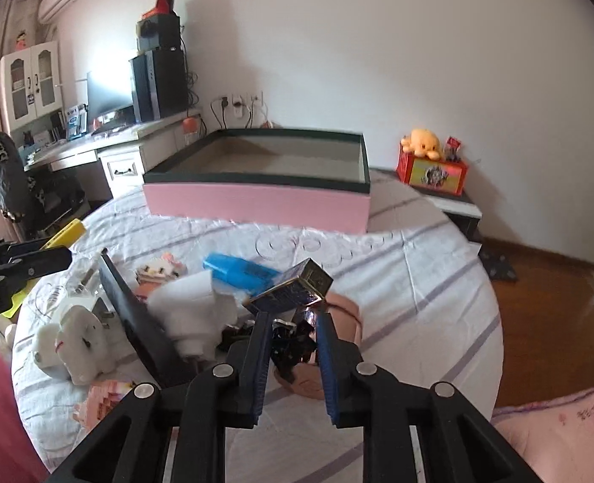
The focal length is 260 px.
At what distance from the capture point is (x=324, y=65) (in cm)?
107.9

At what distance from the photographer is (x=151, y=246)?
0.855ft

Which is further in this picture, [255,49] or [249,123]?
[249,123]

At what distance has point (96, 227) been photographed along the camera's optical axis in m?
0.290

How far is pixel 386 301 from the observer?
7.78 inches

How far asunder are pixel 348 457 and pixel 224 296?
0.143 metres

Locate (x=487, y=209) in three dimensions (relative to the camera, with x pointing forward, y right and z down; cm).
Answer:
(130.2, 118.5, -21.6)

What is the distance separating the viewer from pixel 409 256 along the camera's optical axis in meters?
0.242

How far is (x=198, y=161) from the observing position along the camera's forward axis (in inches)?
16.27

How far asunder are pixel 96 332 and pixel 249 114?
137.4 cm

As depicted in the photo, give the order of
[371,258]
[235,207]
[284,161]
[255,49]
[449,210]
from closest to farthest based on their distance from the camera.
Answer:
[371,258] → [235,207] → [284,161] → [449,210] → [255,49]

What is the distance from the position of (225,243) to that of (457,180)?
1.207 m

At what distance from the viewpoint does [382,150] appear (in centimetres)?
128.1

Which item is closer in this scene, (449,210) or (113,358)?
(113,358)

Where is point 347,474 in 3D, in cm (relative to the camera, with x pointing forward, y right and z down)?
(9.4, 2.8, 12.1)

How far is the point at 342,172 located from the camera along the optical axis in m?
0.414

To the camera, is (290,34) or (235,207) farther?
(290,34)

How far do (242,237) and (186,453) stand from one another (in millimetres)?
241

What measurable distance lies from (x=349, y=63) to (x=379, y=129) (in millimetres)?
381

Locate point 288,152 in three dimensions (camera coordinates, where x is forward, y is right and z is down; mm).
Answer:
(474, -15, -168)

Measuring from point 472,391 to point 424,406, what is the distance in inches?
4.70

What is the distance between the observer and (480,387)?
12.7 centimetres

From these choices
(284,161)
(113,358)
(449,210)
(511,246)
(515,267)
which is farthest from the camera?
(511,246)
